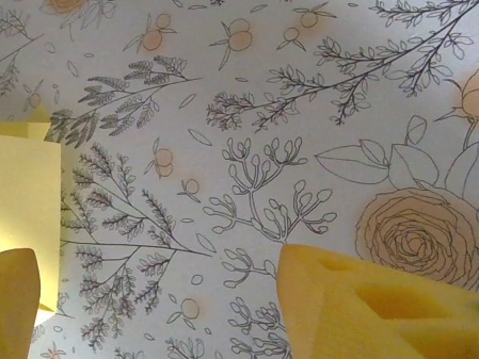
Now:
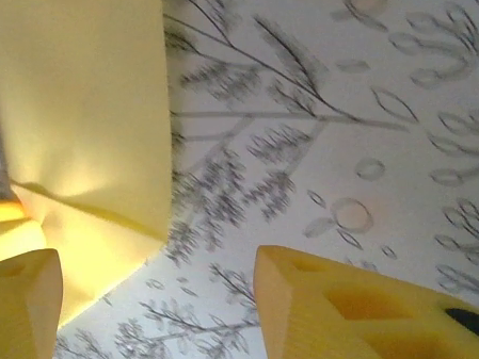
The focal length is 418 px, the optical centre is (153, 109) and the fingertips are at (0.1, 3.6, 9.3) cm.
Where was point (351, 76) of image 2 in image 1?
[186, 226]
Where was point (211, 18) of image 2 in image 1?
[120, 187]
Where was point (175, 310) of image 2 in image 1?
out of view
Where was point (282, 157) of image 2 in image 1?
[155, 272]
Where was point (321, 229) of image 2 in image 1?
[174, 318]
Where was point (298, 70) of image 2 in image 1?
[162, 221]
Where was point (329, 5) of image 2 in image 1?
[176, 187]
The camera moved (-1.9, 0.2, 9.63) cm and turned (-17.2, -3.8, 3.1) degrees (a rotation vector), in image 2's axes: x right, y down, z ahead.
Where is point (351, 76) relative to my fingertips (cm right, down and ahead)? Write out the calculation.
In image 1: (186, 226)
Lens distortion: small
With the camera's turn undone = (186, 226) rotated by (17.2, 3.8, -3.1) degrees = (215, 95)
Shift in x = 215 - 351 = -136 px
Pixels from centre = 215 - 153 = 62 px
Depth = (focal length * move right - pixels from centre * move ahead) / shift = (418 * (-1.9) - 62 * 9.63) / (-136) = (-794.2 - 597.06) / (-136) = -1391.26 / (-136) = 10.2 cm
Right of the camera = (x - centre x) * depth / focal length = (351 - 153) * 10.2 / 418 = 4.8 cm
Down from the camera = (y - centre y) * depth / focal length = (76 - 109) * 10.2 / 418 = -0.8 cm
Offset = (right, down, depth) - fingertips = (4.8, -0.8, 10.2) - (0.1, 3.6, 9.3) = (4.7, -4.4, 0.9) cm
If I closed now, would that point be between the fingertips? no
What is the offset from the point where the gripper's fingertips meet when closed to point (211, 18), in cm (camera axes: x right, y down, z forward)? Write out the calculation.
In image 1: (120, 187)
Lens distortion: small
With the camera's turn undone = (120, 187) rotated by (17.2, 3.8, -3.1) degrees = (149, 61)
Shift in x = 149 - 211 = -62 px
Pixels from centre = 149 - 153 = -4 px
Depth = (focal length * move right - pixels from centre * move ahead) / shift = (418 * (-1.9) - (-4) * 9.63) / (-62) = (-794.2 - (-38.52)) / (-62) = -755.68 / (-62) = 12.2 cm
Right of the camera = (x - centre x) * depth / focal length = (211 - 153) * 12.2 / 418 = 1.7 cm
Down from the camera = (y - centre y) * depth / focal length = (18 - 109) * 12.2 / 418 = -2.7 cm
Offset = (right, down, depth) - fingertips = (1.7, -2.7, 12.2) - (0.1, 3.6, 9.3) = (1.6, -6.3, 2.9) cm
If I closed now, would that point be between the fingertips? no
